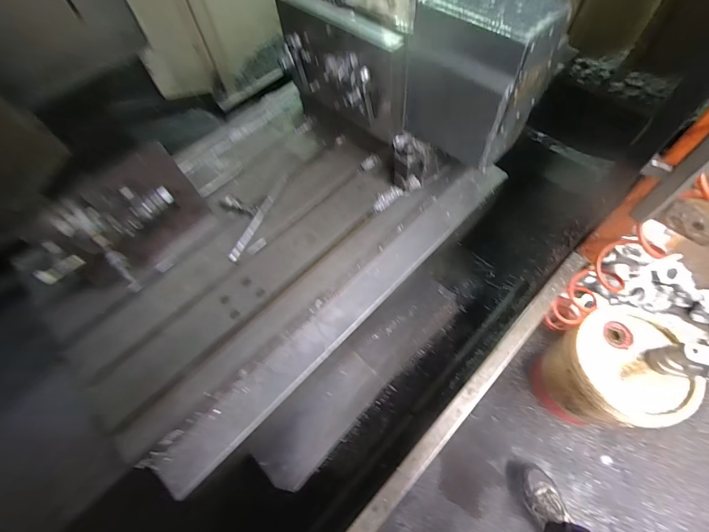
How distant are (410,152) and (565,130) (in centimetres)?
103.4

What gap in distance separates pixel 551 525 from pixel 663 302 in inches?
39.97

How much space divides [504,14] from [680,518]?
5.430 ft

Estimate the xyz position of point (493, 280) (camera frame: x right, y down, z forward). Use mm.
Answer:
(461, 50, 1158)

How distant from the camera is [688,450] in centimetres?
123.9

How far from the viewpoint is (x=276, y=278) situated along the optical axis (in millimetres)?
694

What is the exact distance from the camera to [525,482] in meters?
1.09

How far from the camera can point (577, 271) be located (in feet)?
2.93

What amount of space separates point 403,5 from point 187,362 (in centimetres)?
74.2

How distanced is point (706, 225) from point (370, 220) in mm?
657

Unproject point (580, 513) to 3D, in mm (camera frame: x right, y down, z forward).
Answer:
(696, 764, 1076)

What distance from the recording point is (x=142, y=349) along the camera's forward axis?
70.0 cm

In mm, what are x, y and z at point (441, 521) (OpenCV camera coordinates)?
(276, 808, 1105)

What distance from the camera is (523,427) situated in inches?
47.37

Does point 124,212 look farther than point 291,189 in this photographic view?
No

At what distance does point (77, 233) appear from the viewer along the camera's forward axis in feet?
1.91

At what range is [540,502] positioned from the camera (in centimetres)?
102.7

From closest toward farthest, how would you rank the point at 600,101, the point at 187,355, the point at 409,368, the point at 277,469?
the point at 187,355 < the point at 277,469 < the point at 409,368 < the point at 600,101

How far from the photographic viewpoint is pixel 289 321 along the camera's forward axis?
68.8 centimetres

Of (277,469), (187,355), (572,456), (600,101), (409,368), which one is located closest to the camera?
(187,355)

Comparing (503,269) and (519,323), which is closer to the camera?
(519,323)

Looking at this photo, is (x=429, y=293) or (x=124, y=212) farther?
(x=429, y=293)

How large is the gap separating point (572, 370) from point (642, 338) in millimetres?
220
